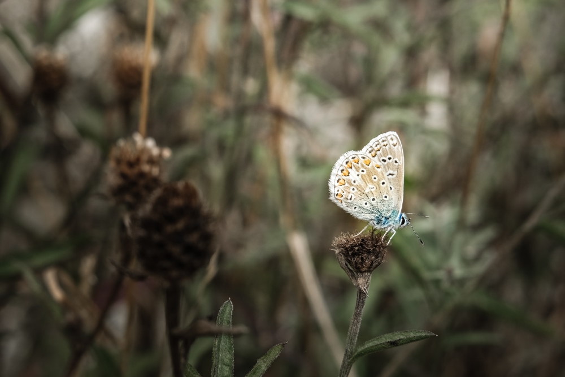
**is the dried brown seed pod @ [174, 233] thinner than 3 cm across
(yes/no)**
yes

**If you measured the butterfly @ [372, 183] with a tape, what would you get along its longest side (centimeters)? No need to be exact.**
2

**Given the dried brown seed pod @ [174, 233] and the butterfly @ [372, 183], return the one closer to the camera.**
dried brown seed pod

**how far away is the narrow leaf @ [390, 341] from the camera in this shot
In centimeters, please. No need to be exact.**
11

